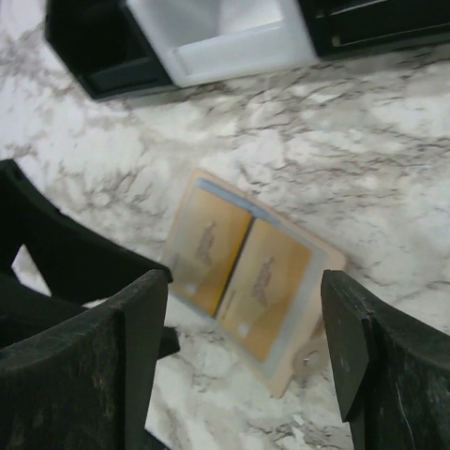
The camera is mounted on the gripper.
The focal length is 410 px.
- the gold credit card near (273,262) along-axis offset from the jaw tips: 75 millimetres.
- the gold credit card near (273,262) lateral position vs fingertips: Right: 14 millimetres.
